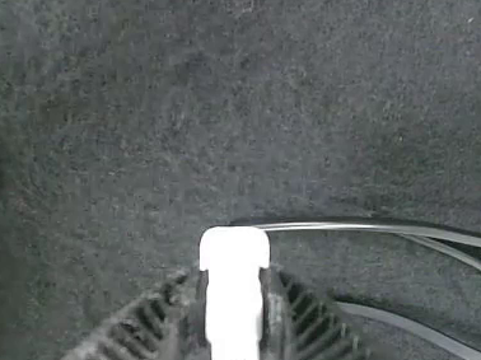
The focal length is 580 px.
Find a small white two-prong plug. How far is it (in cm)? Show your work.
Position in the image: (234, 309)
Endpoints: (205, 312), (262, 312)
Apparent size = 262 - 205 = 57 px
Actual size ≈ 1.2 cm
Distance = focal length · actual size / apparent size = 580 · 1.2 / 57 = 12.2 cm
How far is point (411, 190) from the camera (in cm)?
18.8
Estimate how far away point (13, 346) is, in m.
0.21
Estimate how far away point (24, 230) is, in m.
0.20
